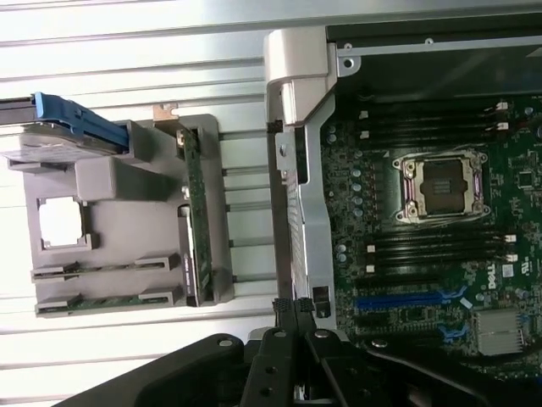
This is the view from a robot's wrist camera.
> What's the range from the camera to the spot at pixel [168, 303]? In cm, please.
The spot at pixel [168, 303] appears at a camera distance of 34.7 centimetres.
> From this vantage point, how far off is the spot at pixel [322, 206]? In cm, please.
In this image, the depth of the spot at pixel [322, 206] is roughly 21.3 centimetres.
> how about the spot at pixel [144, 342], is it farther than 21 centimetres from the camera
yes
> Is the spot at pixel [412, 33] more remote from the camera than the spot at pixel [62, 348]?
no
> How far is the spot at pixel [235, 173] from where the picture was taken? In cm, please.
The depth of the spot at pixel [235, 173] is 37.4 centimetres.
